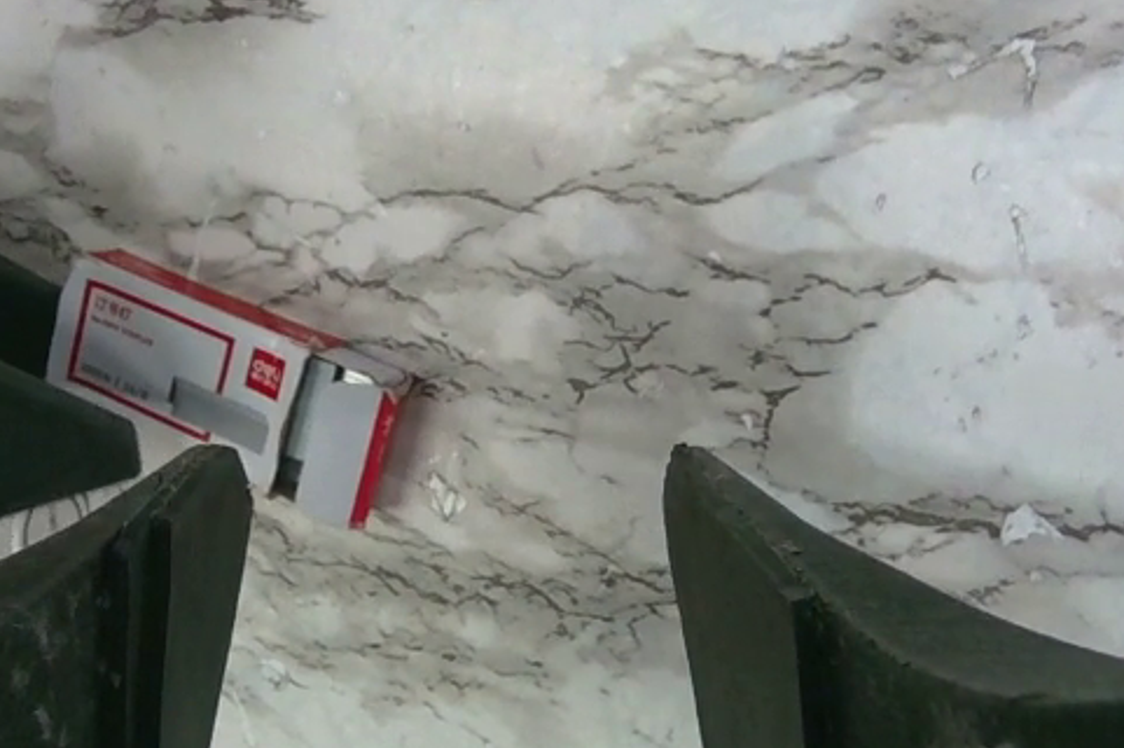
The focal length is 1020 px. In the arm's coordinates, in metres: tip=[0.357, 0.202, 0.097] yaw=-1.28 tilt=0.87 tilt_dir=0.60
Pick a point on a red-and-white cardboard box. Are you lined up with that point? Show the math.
Red-and-white cardboard box: pixel (174, 354)
Spot straight below the gripper: (589, 404)
Gap right in the image ≈ -0.097 m
Gap up in the image ≈ 0.011 m
Image right, in the arm's axes = (cos(yaw), sin(yaw)) = (cos(-1.28), sin(-1.28)) = (0.287, -0.958)
Image up, in the arm's axes = (-sin(yaw), cos(yaw)) = (0.958, 0.287)
Move = gap right × image right + gap up × image up = -0.097 × (0.287, -0.958) + 0.011 × (0.958, 0.287) = (-0.017, 0.096) m
New position = tip + move = (0.357, 0.202) + (-0.017, 0.096) = (0.340, 0.298) m
Distance to move = √((-0.017)² + 0.096²) = 0.097 m
Lined up (within 0.02 m)? 0.097 ≥ 0.02, so no
